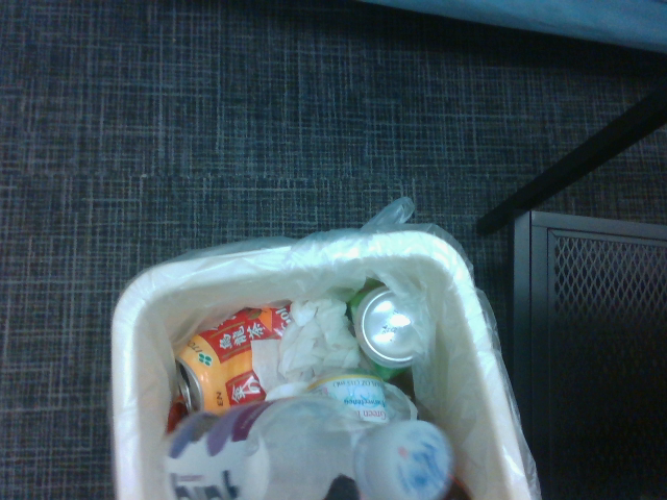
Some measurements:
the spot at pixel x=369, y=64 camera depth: 80.5cm.
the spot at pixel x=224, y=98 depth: 77.0cm.
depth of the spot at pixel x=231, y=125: 76.3cm.
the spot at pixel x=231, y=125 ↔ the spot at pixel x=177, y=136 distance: 6.5cm.
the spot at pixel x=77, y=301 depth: 70.0cm.
